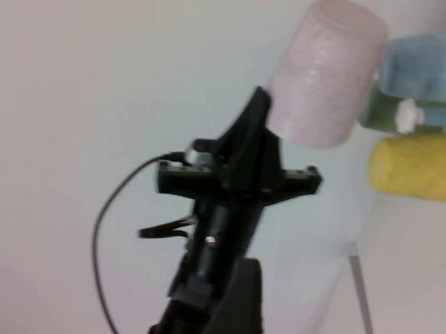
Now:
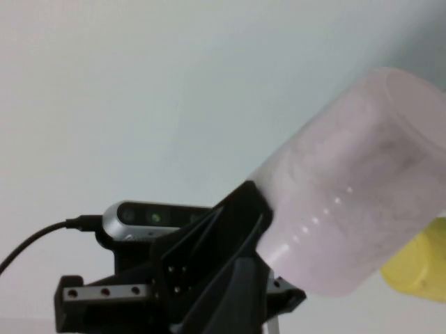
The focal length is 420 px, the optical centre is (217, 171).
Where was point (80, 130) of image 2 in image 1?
[158, 135]
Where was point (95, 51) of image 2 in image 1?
[158, 77]
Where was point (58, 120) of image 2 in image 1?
[144, 130]
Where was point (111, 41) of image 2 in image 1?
[166, 68]
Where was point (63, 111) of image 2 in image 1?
[146, 123]
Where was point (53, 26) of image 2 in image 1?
[132, 67]
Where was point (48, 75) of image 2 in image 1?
[134, 100]
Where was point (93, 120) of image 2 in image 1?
[164, 125]
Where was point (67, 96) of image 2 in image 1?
[147, 112]
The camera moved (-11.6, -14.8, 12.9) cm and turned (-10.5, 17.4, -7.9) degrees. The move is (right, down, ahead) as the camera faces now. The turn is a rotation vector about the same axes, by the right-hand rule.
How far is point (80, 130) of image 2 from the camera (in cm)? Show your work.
Match in image 1: (158, 135)
Lens distortion: small
With the camera's turn undone = (158, 135) rotated by (10.5, -17.4, 7.9) degrees = (25, 29)
Parallax in y = 29 - 130 = -101 px
Pixels from centre = 29 - 171 = -142 px
Depth = (focal length × move down - pixels from centre × move ahead) / parallax = (420 × (-14.8) - (-142) × 12.9) / (-101) = (-6216 - (-1831.8)) / (-101) = -4384.2 / (-101) = 43.4 cm
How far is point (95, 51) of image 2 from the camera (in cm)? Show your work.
Match in image 1: (158, 77)
Lens distortion: small
With the camera's turn undone = (158, 77) rotated by (10.5, -17.4, 7.9) degrees = (31, -40)
Parallax in y = -40 - 51 = -91 px
Pixels from centre = -40 - 171 = -211 px
Depth = (focal length × move down - pixels from centre × move ahead) / parallax = (420 × (-14.8) - (-211) × 12.9) / (-91) = (-6216 - (-2721.9)) / (-91) = -3494.1 / (-91) = 38.4 cm
